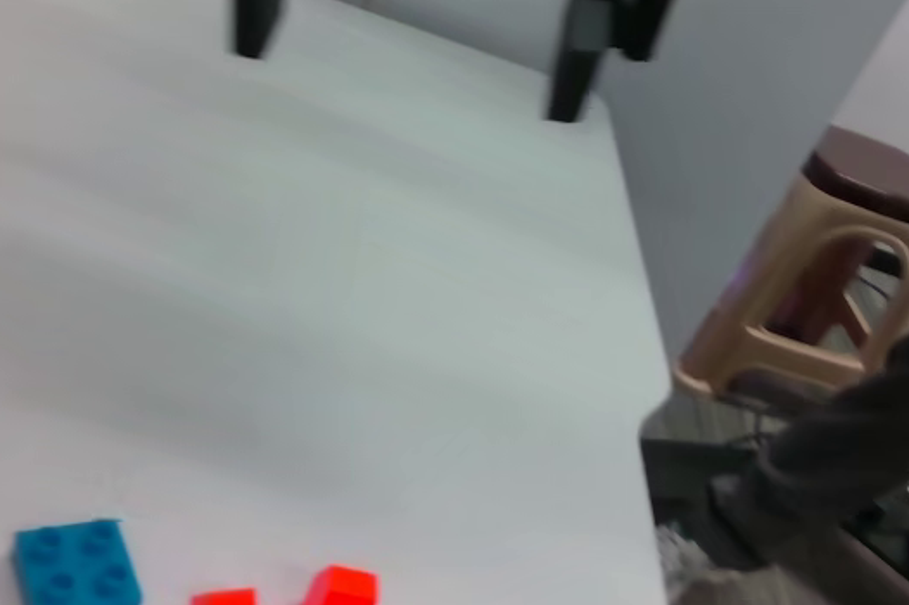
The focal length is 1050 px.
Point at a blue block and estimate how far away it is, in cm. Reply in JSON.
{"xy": [78, 583], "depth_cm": 30.8}
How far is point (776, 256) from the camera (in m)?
1.835
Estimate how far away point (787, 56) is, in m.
0.851
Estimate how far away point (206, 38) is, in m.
0.694
